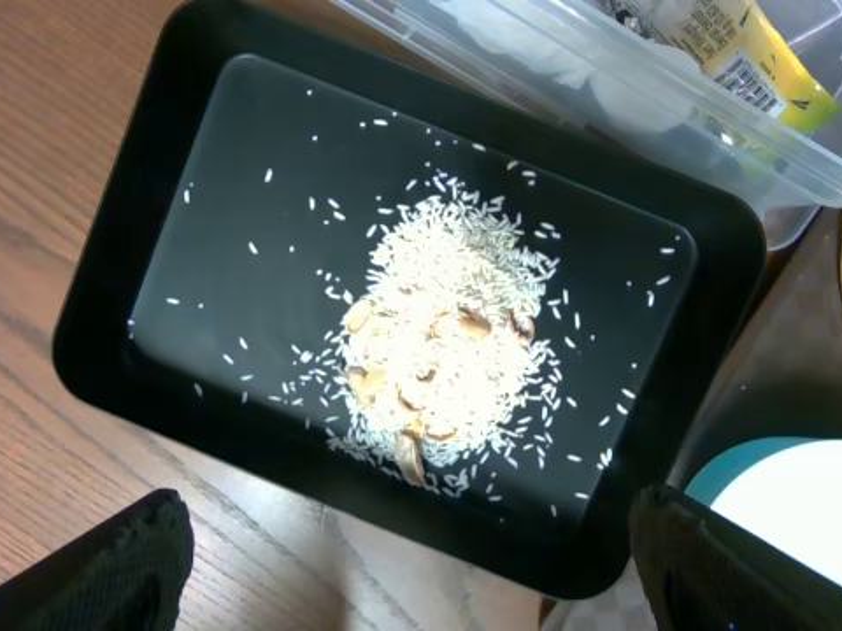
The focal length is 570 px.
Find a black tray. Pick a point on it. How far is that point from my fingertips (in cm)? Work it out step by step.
Where the fingertips would meet: pixel (400, 518), depth ≈ 9.5 cm
Black tray: pixel (142, 344), depth ≈ 28.9 cm
Ahead = object depth - fingertip depth = 28.9 - 9.5 = 19.4 cm
Right of the fingertips ≈ -13.3 cm
Down from the fingertips ≈ -2.0 cm
Distance = sqrt(ahead^2 + right^2 + down^2) = sqrt(19.4^2 + (-13.3)^2 + (-2.0)^2) = 23.6 cm
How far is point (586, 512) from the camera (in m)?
0.282
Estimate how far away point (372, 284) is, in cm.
27.8
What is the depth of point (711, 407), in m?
0.277
